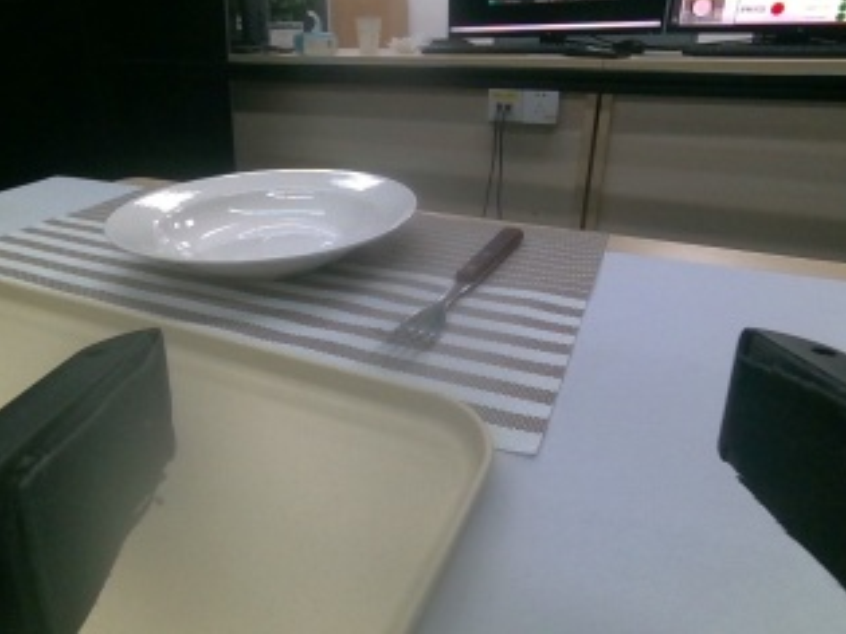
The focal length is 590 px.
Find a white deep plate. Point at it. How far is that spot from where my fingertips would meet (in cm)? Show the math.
Where the fingertips would meet: pixel (437, 345), depth ≈ 11.2 cm
White deep plate: pixel (243, 224), depth ≈ 45.9 cm
Forward = object depth - fingertip depth = 45.9 - 11.2 = 34.7 cm
Right of the fingertips ≈ -12.5 cm
Down from the fingertips ≈ -7.4 cm
Straight-line distance = √(forward² + right² + down²) = √(34.7² + (-12.5)² + (-7.4)²) = 37.6 cm
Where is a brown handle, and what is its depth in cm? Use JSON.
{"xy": [503, 243], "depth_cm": 40.6}
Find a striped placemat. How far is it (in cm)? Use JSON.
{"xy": [326, 312], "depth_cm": 33.4}
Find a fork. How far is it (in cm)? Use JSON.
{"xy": [417, 331], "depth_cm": 31.2}
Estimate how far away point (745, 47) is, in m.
1.121
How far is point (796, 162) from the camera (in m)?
1.269
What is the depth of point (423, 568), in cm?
17.3
